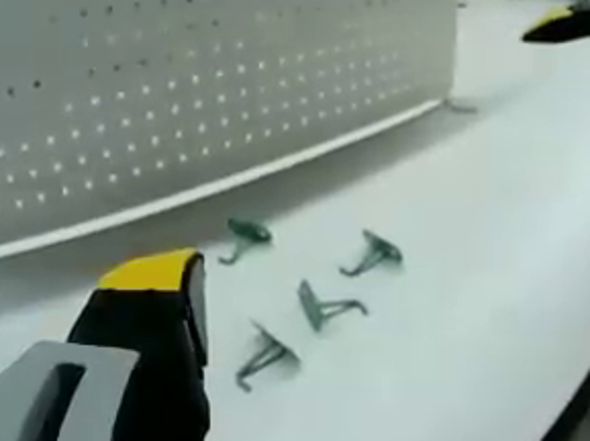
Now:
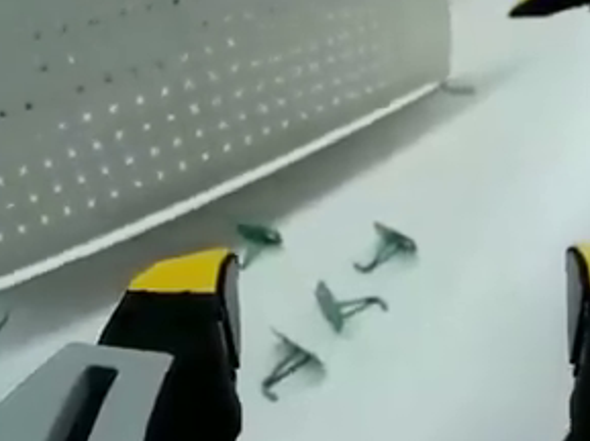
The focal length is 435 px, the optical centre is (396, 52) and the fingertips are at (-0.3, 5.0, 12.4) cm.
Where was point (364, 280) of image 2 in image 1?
[347, 284]
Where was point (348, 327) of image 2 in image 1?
[327, 328]
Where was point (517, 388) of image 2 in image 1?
[504, 398]
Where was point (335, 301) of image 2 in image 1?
[317, 301]
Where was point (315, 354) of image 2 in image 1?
[292, 349]
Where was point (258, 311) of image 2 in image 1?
[236, 304]
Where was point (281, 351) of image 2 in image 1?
[259, 342]
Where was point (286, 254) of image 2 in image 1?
[275, 252]
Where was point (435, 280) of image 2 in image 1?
[423, 289]
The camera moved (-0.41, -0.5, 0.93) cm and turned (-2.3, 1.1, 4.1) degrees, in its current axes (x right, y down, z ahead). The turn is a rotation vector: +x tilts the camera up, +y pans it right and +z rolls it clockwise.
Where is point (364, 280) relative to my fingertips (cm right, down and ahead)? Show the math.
Match in image 1: (347, 284)
Lens distortion: too large to triangulate
Depth ~ 30.1 cm
Right of the camera ~ -2.5 cm
Down from the camera ~ 17.6 cm
Offset = (right, down, depth) - fingertips = (-2.5, 17.6, 30.1) - (-0.3, 5.0, 12.4) = (-2.2, 12.6, 17.7) cm
Would the fingertips close on that exact spot? no
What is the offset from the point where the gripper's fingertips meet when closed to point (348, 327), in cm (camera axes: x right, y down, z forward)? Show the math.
Match in image 1: (327, 328)
Lens distortion: noticeable, but triangulation still works here
Without the rotation = (327, 328) rotated by (2.3, -1.1, -4.1) degrees = (339, 309)
Disparity in y = 309 - 327 = -18 px
Pixels from centre = 309 - 52 = 257 px
Depth = (focal length * move down - pixels from centre * move ahead) / disparity = (435 * (-0.5) - 257 * 0.93) / (-18) = (-217.5 - 239.01) / (-18) = -456.51 / (-18) = 25.4 cm
Right of the camera ~ -3.3 cm
Down from the camera ~ 18.9 cm
Offset = (right, down, depth) - fingertips = (-3.3, 18.9, 25.4) - (-0.3, 5.0, 12.4) = (-3.0, 13.9, 13.0) cm
Would the fingertips close on that exact spot? no
